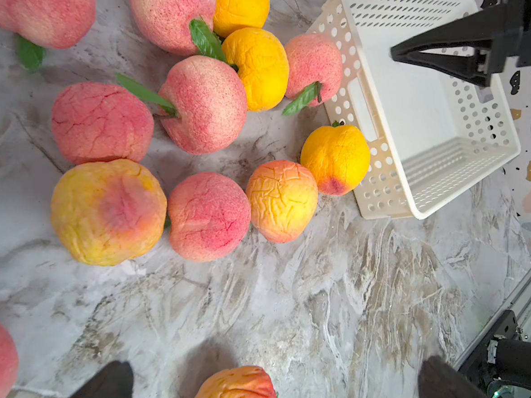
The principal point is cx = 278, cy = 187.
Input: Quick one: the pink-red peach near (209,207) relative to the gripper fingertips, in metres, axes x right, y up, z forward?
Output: -0.047, 0.047, 0.124
